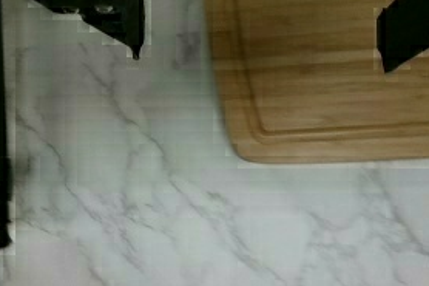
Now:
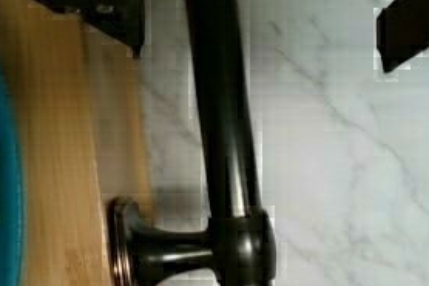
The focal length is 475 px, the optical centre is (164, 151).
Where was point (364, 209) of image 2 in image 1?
[135, 184]
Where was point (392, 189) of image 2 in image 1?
[155, 171]
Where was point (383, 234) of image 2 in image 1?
[146, 203]
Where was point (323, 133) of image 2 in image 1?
[111, 127]
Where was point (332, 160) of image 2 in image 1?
[116, 146]
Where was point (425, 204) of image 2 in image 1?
[177, 184]
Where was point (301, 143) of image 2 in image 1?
[96, 132]
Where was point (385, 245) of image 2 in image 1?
[147, 211]
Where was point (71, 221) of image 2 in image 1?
out of view
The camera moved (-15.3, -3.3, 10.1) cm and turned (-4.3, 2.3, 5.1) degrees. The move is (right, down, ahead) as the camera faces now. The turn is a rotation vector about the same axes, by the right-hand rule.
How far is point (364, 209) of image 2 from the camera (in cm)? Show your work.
In image 1: (135, 184)
Lens distortion: small
With the camera's turn undone = (135, 184) rotated by (4.3, -2.3, -5.1) degrees = (117, 152)
Parallax in x = 117 - 364 = -247 px
Pixels from centre = 117 - 164 = -47 px
Depth = (focal length * move right - pixels from centre * move ahead) / parallax = (475 * (-15.3) - (-47) * 10.1) / (-247) = (-7267.5 - (-474.7)) / (-247) = -6792.8 / (-247) = 27.5 cm
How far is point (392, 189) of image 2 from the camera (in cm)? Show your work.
In image 1: (155, 171)
Lens distortion: small
With the camera's turn undone = (155, 171) rotated by (4.3, -2.3, -5.1) degrees = (136, 137)
Parallax in x = 136 - 392 = -256 px
Pixels from centre = 136 - 164 = -28 px
Depth = (focal length * move right - pixels from centre * move ahead) / parallax = (475 * (-15.3) - (-28) * 10.1) / (-256) = (-7267.5 - (-282.8)) / (-256) = -6984.7 / (-256) = 27.3 cm
